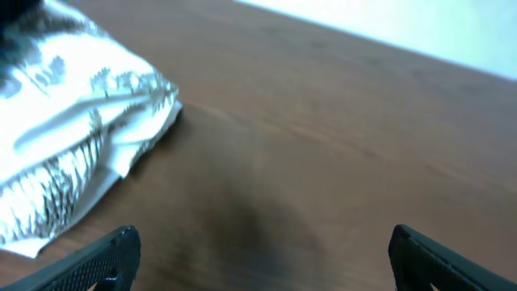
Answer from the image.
In gripper coordinates, the offset from the fingertips to the leaf-print cloth seen at <69, 138> is 108 mm to the left, 11 mm up and 63 mm forward.
